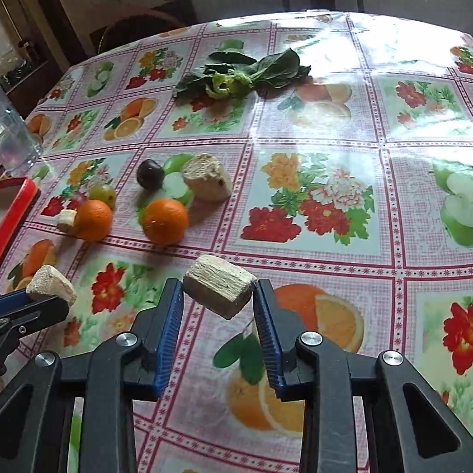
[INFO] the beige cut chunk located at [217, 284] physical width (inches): 1
